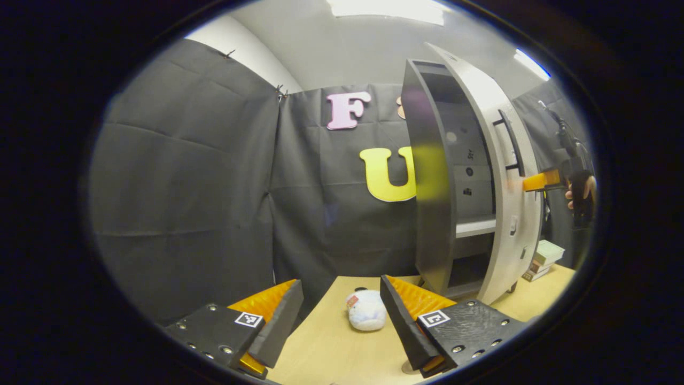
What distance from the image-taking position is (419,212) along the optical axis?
632 millimetres

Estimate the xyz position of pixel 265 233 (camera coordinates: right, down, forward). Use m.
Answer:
(-0.389, 0.230, 0.802)

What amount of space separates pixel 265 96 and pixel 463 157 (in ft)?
4.145

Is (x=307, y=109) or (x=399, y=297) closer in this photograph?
(x=399, y=297)

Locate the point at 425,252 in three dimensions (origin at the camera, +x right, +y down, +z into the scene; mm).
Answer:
(303, 238, 533)

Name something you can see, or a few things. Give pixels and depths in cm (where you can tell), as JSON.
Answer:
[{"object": "shelf", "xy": [475, 226], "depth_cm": 37.7}, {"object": "counter", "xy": [331, 353]}, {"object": "cabinet door", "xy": [508, 176]}, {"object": "soft white toy", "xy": [365, 310], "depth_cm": 38.6}]

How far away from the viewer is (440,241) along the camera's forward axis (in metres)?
0.399

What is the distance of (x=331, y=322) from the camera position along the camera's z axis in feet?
1.382

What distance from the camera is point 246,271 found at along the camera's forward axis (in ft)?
2.063

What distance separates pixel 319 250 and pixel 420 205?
0.572m

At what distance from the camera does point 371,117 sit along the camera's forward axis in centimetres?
93.9

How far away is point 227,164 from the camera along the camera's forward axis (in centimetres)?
65.3

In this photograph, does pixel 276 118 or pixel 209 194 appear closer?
pixel 209 194

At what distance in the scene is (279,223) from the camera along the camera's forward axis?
87.2 centimetres

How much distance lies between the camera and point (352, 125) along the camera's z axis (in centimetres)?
93.8

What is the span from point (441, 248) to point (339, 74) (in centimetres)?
289.6

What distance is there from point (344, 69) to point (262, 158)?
2.286 meters

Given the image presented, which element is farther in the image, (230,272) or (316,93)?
(316,93)
